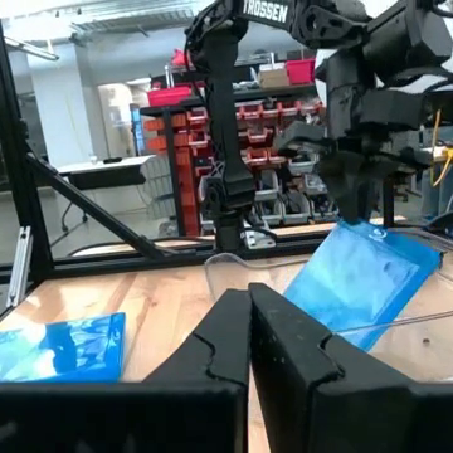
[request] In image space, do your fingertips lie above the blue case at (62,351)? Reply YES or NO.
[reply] YES.
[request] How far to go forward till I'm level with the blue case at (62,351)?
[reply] 28.0 centimeters.
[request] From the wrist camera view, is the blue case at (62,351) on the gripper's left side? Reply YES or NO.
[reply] YES.
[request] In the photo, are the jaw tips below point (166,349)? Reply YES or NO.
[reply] NO.
